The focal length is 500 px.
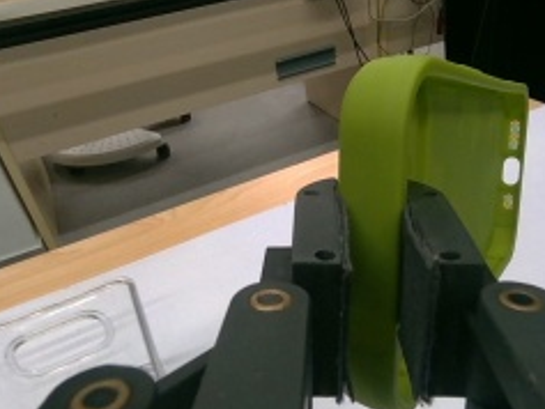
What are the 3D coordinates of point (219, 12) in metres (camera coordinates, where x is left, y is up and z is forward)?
(0.145, 0.537, 1.396)

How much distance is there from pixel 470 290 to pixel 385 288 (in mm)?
22

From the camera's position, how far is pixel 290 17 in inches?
58.29

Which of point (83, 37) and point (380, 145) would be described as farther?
point (83, 37)

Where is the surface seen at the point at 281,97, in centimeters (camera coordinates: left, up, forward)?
(-4.8, 50.5, 235.1)

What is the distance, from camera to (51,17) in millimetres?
974

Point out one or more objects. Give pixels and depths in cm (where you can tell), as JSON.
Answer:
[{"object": "tray", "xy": [44, 355], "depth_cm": 36.9}, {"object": "case", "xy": [438, 168]}]

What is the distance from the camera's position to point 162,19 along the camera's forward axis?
1.349 metres

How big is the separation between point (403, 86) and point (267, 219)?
37.3 cm

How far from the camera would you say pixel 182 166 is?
193.0 centimetres

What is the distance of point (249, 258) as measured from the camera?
0.420 meters

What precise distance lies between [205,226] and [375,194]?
42.0 cm

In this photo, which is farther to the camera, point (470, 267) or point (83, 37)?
point (83, 37)

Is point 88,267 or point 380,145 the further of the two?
point 88,267

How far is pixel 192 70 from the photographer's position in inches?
57.05

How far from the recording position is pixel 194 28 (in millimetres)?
1393

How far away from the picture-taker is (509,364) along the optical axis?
0.059 meters

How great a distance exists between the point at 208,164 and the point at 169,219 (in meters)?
1.415
